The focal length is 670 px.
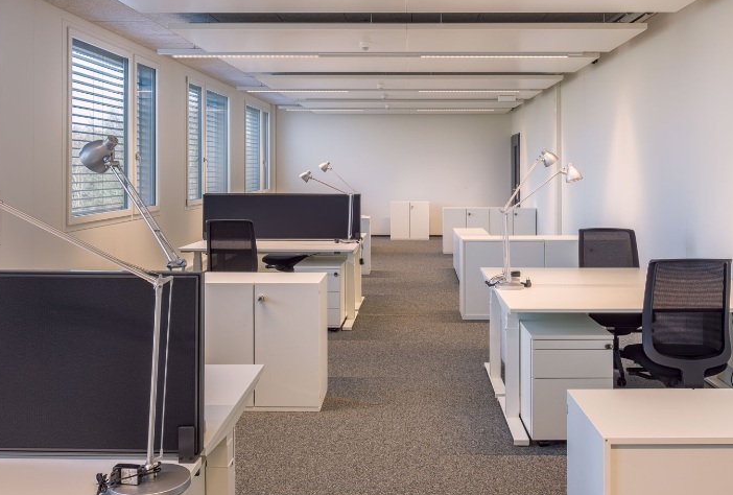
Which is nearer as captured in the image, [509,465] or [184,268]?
[184,268]

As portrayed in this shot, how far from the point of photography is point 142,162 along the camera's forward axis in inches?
290

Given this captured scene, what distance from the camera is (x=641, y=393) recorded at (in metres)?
2.07

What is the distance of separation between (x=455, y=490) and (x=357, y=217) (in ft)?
12.2

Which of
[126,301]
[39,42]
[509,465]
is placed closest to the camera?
[126,301]

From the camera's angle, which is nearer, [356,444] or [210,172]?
[356,444]

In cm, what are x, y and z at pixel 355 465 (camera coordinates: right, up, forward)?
(-5, -101, 316)

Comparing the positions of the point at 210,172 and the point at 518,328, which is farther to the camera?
the point at 210,172

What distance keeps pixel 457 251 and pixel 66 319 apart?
6.23 meters

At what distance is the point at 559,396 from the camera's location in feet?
10.7

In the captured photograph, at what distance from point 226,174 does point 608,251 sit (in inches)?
281

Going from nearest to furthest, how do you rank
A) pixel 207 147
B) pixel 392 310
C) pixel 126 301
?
pixel 126 301
pixel 392 310
pixel 207 147

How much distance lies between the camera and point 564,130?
8.83 meters

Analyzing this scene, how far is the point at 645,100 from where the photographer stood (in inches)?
225

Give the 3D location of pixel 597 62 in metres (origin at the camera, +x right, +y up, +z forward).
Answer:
(2.55, 2.05, 7.14)

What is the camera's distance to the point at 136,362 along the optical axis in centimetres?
158

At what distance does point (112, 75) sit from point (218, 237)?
9.08 ft

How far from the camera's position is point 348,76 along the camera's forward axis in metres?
7.86

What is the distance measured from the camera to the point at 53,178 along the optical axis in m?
5.49

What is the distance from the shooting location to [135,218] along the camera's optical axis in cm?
700

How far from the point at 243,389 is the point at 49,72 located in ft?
14.3

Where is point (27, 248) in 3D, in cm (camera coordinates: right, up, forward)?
(-252, 0, 512)

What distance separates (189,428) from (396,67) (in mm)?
6075
